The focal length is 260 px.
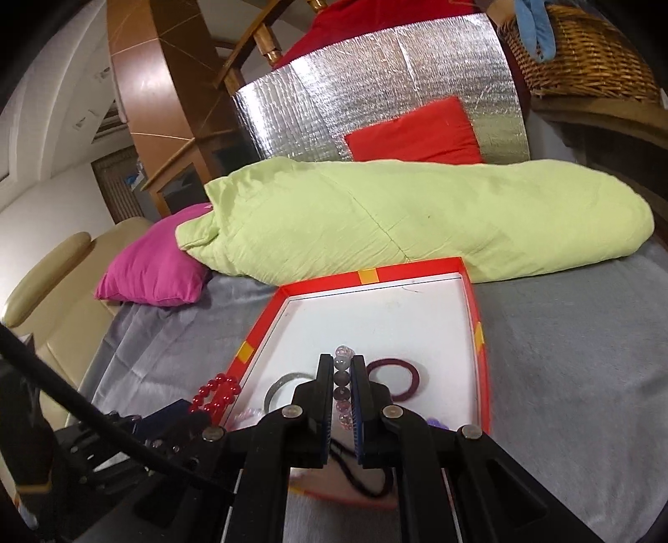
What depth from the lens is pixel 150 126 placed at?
2.232ft

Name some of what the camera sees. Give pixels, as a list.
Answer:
- silver bangle (284,386)

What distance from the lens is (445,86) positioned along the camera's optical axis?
22.23 inches

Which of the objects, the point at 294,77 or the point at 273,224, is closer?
the point at 273,224

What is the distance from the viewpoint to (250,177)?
46.9 cm

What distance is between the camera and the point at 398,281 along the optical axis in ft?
1.08

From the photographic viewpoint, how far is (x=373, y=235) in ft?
1.04

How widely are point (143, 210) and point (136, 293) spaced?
4339mm

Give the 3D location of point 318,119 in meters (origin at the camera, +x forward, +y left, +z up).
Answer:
(0.760, 0.071, 0.624)

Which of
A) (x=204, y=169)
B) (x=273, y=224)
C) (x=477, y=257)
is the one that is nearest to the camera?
(x=477, y=257)

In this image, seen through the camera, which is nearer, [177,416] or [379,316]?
[177,416]

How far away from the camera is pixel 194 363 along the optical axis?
36.7 cm

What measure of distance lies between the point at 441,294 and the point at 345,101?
0.78 m

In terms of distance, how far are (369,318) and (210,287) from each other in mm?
420

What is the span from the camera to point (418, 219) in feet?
0.96

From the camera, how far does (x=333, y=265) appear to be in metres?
0.35

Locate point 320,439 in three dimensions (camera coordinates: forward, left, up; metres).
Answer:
(0.073, 0.006, -0.047)

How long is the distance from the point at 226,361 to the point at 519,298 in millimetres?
397
